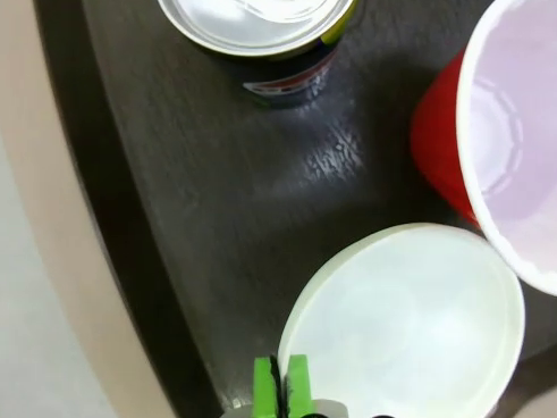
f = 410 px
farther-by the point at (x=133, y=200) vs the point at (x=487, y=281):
54 mm
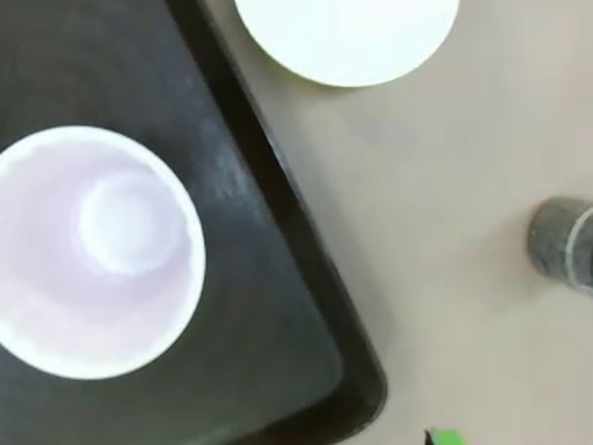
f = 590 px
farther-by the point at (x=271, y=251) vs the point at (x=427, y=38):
54 mm
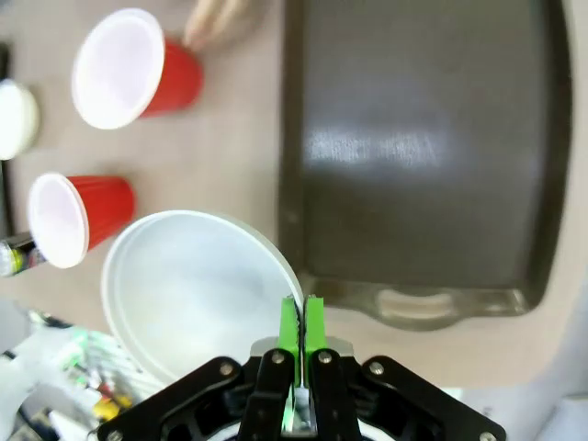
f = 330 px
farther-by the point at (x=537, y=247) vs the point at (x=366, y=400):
177 mm
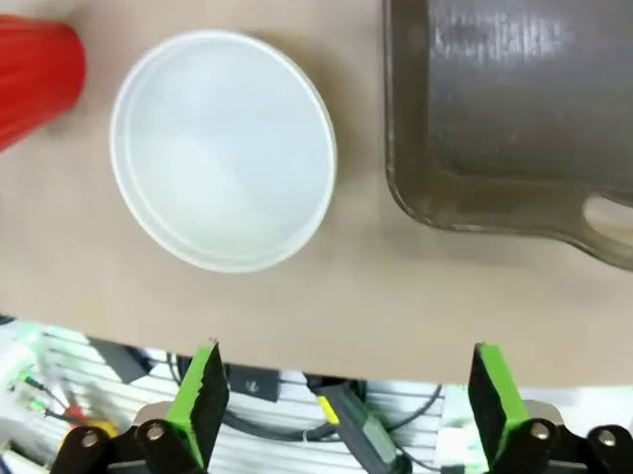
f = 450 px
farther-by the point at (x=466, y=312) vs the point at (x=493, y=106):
54 mm
